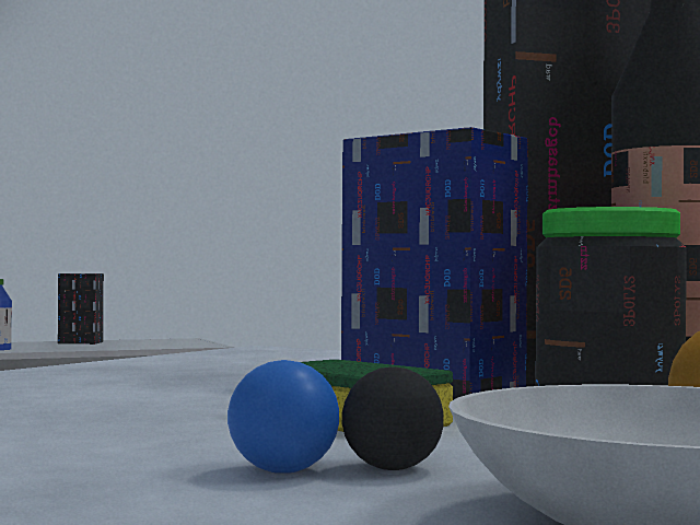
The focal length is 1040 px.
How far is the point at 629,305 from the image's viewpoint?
20.44 inches

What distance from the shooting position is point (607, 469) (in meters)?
0.264

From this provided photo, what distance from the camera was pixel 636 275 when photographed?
0.519 m

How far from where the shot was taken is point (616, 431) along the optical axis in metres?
0.376

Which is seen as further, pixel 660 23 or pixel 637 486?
pixel 660 23

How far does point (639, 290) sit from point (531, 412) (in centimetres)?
17.4

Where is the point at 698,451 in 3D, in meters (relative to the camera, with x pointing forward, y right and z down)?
(0.253, 0.085, 0.046)

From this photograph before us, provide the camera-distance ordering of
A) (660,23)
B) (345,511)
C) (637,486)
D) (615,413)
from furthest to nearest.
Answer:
(660,23) → (615,413) → (345,511) → (637,486)

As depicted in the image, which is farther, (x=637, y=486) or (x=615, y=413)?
(x=615, y=413)

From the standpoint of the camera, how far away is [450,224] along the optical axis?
2.015ft

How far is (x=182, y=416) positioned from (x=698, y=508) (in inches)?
13.00

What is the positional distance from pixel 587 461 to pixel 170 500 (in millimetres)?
150

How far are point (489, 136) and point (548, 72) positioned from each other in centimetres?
8.6

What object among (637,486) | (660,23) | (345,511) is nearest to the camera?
(637,486)

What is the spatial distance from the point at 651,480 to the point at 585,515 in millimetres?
28

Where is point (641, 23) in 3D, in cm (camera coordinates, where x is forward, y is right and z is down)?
(69.3, 19.5, -16.0)

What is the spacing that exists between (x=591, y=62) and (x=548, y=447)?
1.512ft

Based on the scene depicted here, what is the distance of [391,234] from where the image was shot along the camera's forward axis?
0.642 metres

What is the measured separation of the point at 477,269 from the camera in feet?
2.002

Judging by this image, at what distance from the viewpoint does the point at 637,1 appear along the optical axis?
0.692 m

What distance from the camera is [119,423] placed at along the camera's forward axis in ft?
1.686

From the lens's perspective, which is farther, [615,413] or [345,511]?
[615,413]

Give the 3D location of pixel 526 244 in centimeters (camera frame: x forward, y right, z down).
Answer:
(65.4, 11.2, -1.1)
